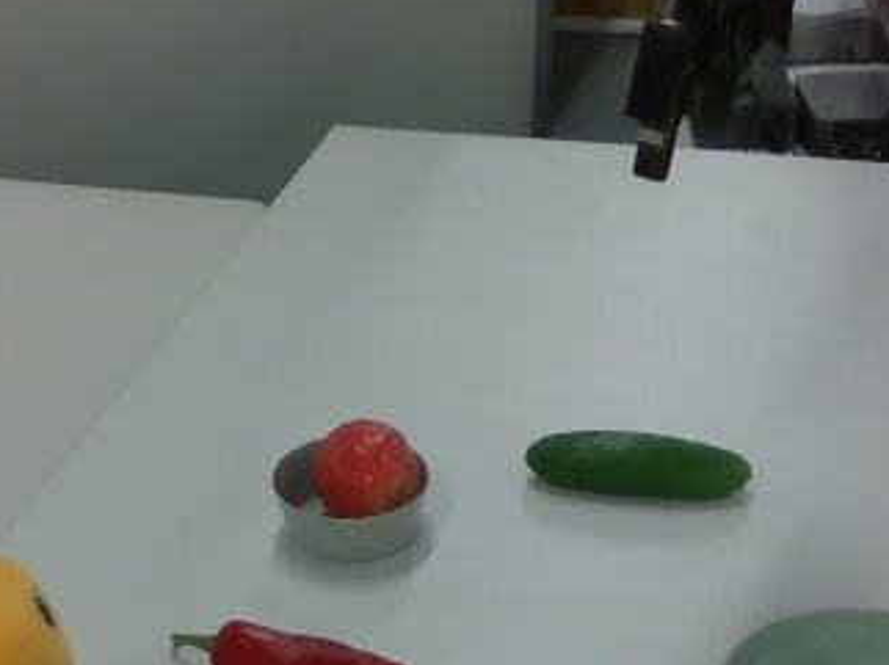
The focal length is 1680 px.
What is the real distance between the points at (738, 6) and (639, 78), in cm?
9.0
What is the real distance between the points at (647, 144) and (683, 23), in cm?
7.6
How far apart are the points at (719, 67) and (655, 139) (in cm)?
10.2
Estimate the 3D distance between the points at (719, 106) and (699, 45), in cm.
10.3
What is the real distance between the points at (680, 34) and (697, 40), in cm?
3.0
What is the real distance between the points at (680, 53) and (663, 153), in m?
0.074
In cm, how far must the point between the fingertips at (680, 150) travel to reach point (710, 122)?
4.4
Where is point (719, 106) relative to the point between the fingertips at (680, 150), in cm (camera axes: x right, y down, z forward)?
2.9, -3.3, 1.6
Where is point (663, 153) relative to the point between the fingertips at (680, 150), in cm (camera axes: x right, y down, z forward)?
-2.2, 1.4, -4.6
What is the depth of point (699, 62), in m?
1.019
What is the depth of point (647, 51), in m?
0.988
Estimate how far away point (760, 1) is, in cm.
106.3
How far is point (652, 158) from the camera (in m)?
1.037
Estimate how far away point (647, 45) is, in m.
0.987
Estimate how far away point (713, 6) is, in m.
0.995
